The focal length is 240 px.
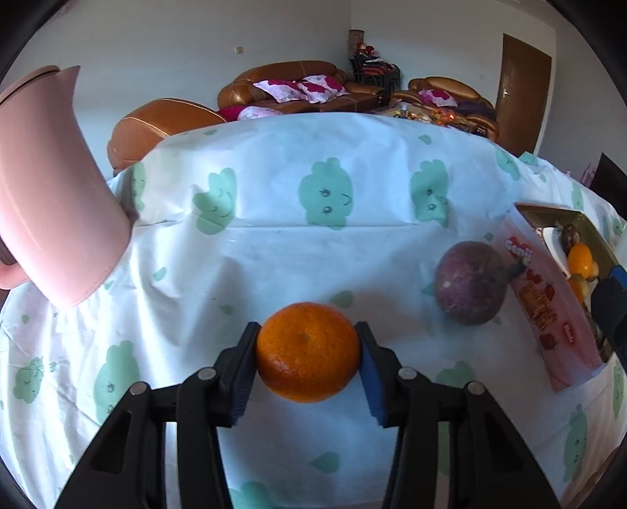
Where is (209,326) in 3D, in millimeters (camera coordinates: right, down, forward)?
(-57, 34, 129)

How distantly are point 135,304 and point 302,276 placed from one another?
12.3 centimetres

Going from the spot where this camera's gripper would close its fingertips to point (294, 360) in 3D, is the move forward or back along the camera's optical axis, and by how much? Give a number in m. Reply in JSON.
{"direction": "back", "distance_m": 0.042}

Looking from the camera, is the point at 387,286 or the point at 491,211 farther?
the point at 491,211

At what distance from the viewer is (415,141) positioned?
0.177m

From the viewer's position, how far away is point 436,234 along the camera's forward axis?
0.540ft

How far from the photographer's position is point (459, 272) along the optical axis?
107 mm

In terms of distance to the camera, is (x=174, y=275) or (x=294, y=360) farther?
(x=174, y=275)

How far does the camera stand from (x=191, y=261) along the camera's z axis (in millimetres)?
159

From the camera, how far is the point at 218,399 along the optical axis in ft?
0.225

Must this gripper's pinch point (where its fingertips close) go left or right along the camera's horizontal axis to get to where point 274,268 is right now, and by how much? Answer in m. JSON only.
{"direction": "left", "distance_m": 0.021}

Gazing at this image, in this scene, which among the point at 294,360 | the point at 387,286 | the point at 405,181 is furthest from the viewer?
the point at 405,181

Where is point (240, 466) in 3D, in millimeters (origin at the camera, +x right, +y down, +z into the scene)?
(-30, 92, 79)

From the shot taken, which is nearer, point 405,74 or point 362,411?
point 362,411

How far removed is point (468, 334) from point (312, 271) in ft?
0.359

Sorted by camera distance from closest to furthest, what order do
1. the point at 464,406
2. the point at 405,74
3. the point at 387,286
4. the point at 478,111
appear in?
the point at 464,406
the point at 387,286
the point at 478,111
the point at 405,74

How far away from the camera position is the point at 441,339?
0.120 m

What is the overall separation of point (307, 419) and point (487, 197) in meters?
0.240

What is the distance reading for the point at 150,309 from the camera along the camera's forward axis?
13.1 centimetres

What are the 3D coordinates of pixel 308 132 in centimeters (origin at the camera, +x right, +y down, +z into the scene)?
(0.2, -12.1, 18.9)

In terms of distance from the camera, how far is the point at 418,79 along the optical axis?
8.271 ft

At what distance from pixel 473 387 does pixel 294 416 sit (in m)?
0.081

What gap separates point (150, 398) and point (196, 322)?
0.072 meters

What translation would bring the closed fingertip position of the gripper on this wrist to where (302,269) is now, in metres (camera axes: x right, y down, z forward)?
(-0.002, -0.034, 0.026)

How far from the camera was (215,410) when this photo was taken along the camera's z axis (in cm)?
6.3

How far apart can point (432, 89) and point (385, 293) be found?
3.903 metres

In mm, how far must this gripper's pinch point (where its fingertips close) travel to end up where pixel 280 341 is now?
39
